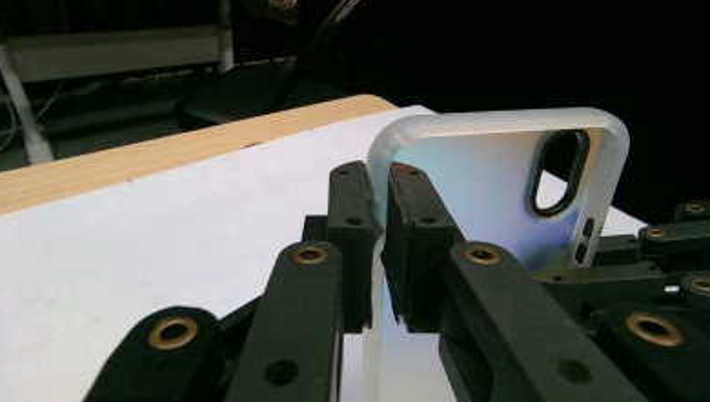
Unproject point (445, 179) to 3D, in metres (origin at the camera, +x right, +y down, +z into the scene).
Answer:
(0.029, -0.007, 0.129)

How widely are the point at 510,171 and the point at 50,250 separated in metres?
0.311

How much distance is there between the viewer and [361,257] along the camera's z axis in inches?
3.17

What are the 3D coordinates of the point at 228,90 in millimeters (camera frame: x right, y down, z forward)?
(-326, -286, 1005)

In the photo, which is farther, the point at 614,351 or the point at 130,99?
the point at 130,99

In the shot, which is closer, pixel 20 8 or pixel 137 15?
pixel 20 8

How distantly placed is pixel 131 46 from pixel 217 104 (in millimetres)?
759

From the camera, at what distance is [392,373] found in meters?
0.132

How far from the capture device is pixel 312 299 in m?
0.061

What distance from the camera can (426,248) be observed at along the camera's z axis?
0.258ft

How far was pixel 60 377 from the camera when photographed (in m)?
0.212

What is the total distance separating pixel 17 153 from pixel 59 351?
1521mm

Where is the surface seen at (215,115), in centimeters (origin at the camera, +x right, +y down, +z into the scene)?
(-32.2, -19.8, 90.2)

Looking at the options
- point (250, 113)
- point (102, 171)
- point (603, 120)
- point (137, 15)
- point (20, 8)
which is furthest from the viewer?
point (137, 15)

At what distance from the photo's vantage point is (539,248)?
159mm

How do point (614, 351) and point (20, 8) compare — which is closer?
point (614, 351)

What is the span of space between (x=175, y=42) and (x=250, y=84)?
0.676 m

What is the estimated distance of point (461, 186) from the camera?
132 millimetres

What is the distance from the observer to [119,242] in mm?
293

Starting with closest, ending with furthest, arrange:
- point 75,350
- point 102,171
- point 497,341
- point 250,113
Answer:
point 497,341
point 75,350
point 102,171
point 250,113

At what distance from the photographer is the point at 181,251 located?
0.294 m

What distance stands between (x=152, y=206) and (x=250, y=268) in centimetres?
11.0

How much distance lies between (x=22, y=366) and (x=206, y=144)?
0.278 metres
